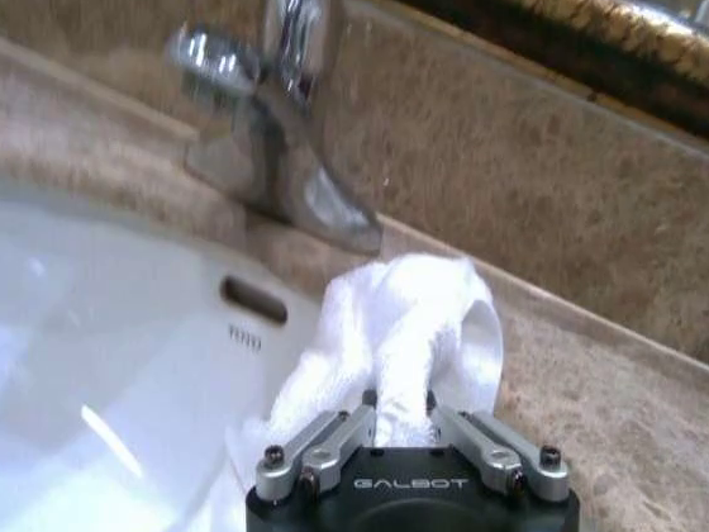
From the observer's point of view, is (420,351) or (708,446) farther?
(708,446)

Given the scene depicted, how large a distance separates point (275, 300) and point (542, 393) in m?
0.175

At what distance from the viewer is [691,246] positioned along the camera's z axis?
313 mm

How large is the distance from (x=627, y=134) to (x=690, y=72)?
81 mm

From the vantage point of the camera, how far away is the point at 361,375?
0.185 m

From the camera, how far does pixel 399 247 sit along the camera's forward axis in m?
0.342

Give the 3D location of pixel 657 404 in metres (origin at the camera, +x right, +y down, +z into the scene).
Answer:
(0.197, 0.068, 0.253)

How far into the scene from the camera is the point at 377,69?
334 millimetres

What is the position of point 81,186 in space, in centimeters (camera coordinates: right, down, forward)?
(-17.7, -3.9, 27.2)

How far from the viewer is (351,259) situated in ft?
0.938

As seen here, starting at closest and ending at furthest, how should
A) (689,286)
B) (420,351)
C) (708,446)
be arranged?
(420,351) < (708,446) < (689,286)

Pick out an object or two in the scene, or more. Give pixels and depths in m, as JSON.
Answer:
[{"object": "towel", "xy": [404, 322], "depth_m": 0.180}]

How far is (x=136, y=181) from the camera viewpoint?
0.925 feet

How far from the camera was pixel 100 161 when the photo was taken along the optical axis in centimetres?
28.4

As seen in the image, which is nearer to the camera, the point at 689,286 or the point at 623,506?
the point at 623,506

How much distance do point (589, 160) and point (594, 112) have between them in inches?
1.10

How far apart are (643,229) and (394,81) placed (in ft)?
0.733

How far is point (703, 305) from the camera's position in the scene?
0.321 meters
